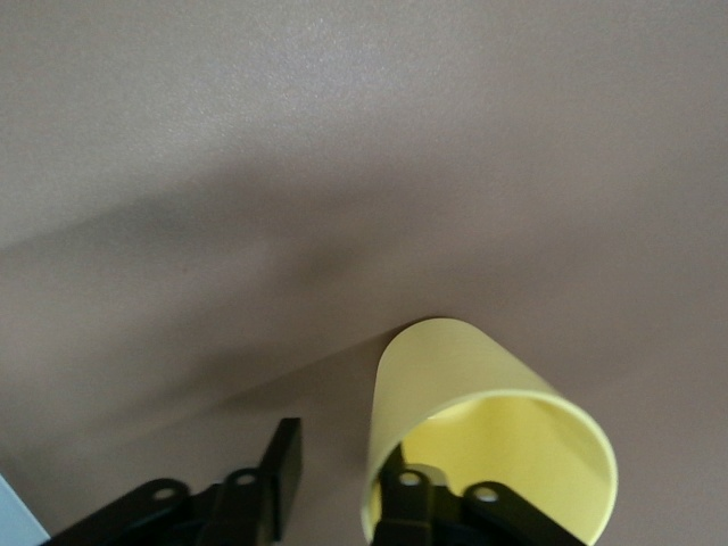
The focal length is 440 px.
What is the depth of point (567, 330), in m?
0.22
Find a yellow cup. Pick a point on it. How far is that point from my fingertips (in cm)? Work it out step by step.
Where the fingertips would meet: at (339, 444), depth ≈ 16.4 cm
Yellow cup: at (504, 418), depth ≈ 19.8 cm
Ahead = object depth - fingertip depth = 19.8 - 16.4 = 3.4 cm
Right of the fingertips ≈ 7.2 cm
Down from the fingertips ≈ 0.1 cm
Distance = √(ahead² + right² + down²) = √(3.4² + 7.2² + 0.1²) = 8.0 cm
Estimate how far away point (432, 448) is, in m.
0.20
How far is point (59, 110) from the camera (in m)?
0.15
